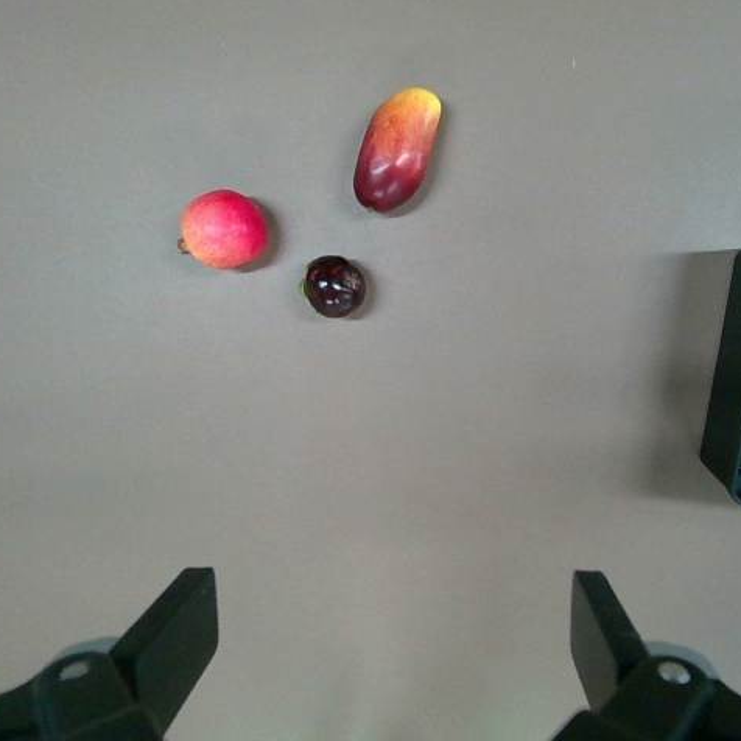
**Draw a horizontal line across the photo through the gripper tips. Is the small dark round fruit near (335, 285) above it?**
Yes.

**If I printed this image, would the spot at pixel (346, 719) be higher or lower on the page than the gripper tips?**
Lower.

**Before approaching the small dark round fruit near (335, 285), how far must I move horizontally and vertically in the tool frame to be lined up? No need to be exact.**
Left: 82mm and up: 110mm.

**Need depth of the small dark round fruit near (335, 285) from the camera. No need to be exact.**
574mm.

